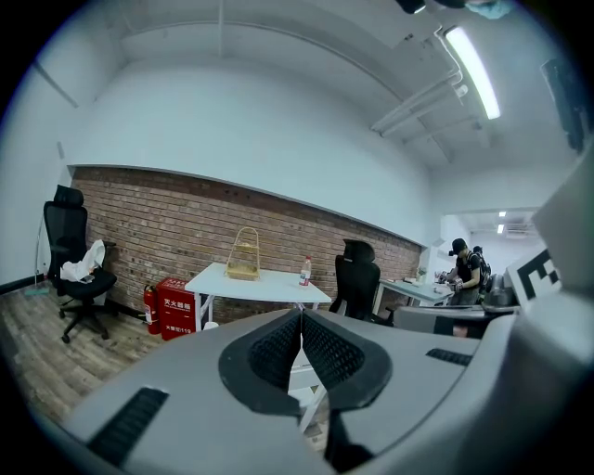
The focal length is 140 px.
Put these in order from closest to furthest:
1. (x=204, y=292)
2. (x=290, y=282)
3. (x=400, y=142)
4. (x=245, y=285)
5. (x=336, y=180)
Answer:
(x=204, y=292)
(x=245, y=285)
(x=290, y=282)
(x=336, y=180)
(x=400, y=142)

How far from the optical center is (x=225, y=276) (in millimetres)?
827

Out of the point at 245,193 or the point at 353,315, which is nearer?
the point at 353,315

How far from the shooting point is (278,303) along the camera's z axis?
1.303 metres

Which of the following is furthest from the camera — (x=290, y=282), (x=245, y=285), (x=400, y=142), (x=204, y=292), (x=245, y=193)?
(x=400, y=142)

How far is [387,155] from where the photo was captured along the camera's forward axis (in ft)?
5.242

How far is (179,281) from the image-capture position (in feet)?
3.153

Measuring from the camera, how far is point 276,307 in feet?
4.248

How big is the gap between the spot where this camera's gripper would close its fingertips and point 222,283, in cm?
76.6

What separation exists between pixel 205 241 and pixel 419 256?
10.674ft

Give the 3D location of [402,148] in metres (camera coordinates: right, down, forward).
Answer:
(1.681, -1.479, 1.743)

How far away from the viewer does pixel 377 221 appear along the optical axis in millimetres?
1536

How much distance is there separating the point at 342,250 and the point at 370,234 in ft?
1.585

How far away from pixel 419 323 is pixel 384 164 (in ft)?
6.896

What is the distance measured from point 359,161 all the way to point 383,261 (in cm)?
134.2

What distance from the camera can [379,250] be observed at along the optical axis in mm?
1736

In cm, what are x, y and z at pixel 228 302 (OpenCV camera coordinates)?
(-63.9, 57.9, 114.1)

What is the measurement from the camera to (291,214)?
132.0 centimetres

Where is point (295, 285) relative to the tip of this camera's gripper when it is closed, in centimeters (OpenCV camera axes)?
(-3.2, 27.5, 86.9)

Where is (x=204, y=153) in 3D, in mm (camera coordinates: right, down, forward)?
(-764, -700, 908)

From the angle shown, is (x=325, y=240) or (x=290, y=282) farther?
(x=325, y=240)

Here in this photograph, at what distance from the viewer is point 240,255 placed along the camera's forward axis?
117.5 centimetres

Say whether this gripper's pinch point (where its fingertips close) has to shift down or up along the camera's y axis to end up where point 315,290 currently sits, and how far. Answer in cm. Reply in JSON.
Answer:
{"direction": "down", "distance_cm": 29.7}

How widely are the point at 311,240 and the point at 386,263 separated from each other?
4.070ft

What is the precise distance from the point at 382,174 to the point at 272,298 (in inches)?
74.01

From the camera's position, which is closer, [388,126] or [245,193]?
[245,193]

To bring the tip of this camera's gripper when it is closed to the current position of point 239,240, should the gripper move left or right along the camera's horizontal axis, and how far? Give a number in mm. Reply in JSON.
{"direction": "left", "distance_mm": 521}
